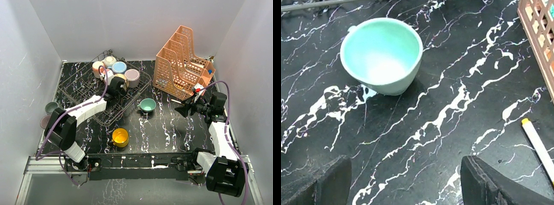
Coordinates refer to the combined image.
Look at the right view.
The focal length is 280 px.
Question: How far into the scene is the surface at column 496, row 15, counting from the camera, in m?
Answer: Somewhere near 0.384 m.

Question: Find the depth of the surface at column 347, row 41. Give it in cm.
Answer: Its depth is about 32.6 cm.

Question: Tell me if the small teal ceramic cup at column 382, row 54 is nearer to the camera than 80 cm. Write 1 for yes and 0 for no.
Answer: 1

